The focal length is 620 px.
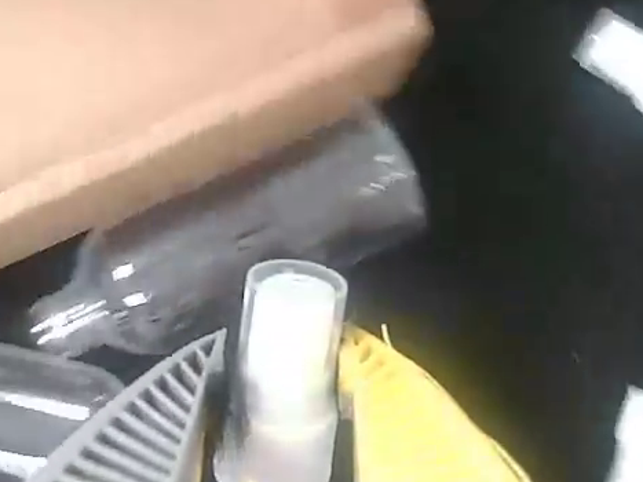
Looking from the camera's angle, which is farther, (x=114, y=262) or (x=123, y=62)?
(x=123, y=62)

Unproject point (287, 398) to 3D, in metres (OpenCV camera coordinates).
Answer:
(-0.006, 0.029, 0.116)

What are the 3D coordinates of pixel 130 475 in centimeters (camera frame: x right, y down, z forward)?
(-2.7, 3.3, 8.6)

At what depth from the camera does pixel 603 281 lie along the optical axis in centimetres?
21.2

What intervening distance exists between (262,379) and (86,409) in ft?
0.264

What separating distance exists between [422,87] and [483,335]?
87mm

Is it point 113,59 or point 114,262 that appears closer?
point 114,262

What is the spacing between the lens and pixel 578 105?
8.67 inches

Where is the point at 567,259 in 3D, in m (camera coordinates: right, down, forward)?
(0.083, 0.006, 0.212)

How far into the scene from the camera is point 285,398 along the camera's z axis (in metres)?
0.115

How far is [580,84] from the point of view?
0.221 meters

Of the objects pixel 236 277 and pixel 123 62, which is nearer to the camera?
pixel 236 277

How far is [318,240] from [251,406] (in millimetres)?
83

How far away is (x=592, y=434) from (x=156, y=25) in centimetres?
20.1

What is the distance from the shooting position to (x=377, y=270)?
0.685 feet

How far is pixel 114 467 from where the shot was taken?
87 millimetres

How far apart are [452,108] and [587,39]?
0.054m

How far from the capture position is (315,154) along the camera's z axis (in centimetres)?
19.6

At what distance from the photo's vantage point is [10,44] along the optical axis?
0.216 metres

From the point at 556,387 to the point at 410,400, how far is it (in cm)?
11.8

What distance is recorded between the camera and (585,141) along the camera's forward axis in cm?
21.8
